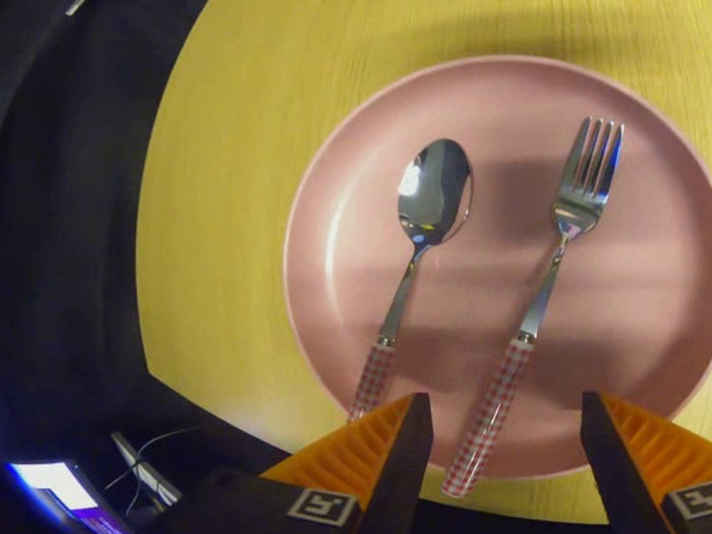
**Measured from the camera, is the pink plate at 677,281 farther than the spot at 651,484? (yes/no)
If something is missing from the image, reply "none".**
yes

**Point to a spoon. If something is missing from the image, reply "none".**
434,190

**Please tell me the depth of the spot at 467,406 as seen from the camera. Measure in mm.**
179 mm

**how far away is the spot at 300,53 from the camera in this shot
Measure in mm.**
262 mm

